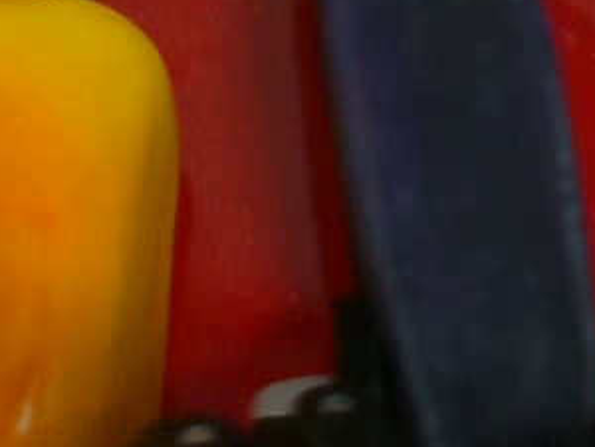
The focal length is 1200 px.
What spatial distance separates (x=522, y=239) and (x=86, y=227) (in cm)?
6.5

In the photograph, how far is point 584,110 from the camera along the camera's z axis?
0.23 metres

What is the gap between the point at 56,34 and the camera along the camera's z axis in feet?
0.61

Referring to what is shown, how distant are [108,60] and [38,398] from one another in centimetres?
5.6

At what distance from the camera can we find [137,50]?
19.8 cm

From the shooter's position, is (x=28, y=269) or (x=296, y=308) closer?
(x=28, y=269)

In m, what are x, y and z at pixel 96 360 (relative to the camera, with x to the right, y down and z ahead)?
(-0.029, 0.020, 0.174)

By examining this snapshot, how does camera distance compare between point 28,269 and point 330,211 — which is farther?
point 330,211

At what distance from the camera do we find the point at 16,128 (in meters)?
0.18

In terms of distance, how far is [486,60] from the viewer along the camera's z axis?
183mm

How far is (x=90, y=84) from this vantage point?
0.19 metres

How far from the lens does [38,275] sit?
172 mm

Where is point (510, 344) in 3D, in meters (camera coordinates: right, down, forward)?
(0.031, 0.018, 0.177)

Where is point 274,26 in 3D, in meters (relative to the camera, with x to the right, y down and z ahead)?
(-0.004, -0.038, 0.234)

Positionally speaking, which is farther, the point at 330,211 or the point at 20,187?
the point at 330,211

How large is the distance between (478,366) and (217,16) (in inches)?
3.70

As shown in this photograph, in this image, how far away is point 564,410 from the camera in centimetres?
17.6

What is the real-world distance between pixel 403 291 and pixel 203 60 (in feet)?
0.25

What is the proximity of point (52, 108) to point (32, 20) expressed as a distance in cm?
1.6

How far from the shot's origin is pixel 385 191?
0.594 ft

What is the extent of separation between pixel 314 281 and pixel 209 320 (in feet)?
0.07
